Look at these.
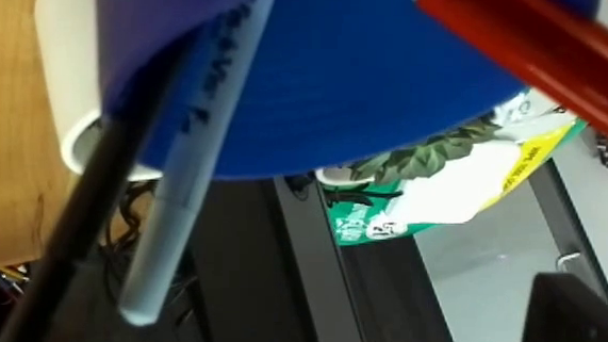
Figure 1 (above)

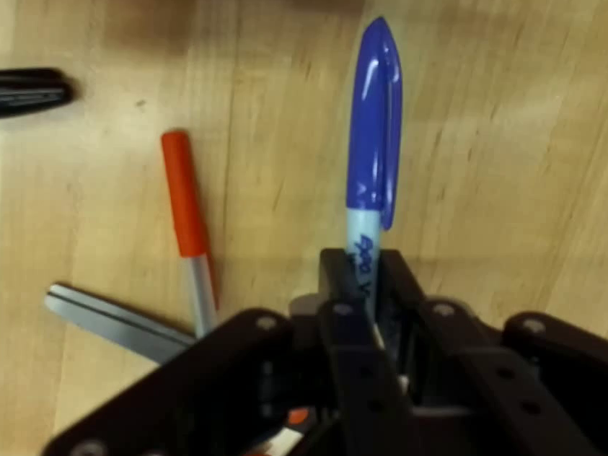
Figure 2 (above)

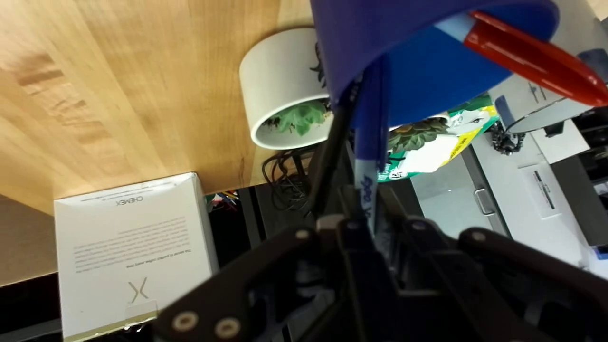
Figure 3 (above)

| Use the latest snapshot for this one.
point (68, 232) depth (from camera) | 15 in. |
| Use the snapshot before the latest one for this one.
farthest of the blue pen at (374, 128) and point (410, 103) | Point (410, 103). |
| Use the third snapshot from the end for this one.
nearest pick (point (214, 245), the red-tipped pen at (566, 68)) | The red-tipped pen at (566, 68). |
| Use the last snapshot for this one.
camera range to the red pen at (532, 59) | 5 in. |
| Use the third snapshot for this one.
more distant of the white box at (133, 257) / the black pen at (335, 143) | The white box. |
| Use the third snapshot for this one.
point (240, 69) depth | 9 in. |
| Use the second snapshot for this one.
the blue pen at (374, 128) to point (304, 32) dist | 2 in. |
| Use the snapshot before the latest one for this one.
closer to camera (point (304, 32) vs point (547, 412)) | Point (547, 412). |
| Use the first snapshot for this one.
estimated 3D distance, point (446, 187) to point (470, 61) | 14 in. |
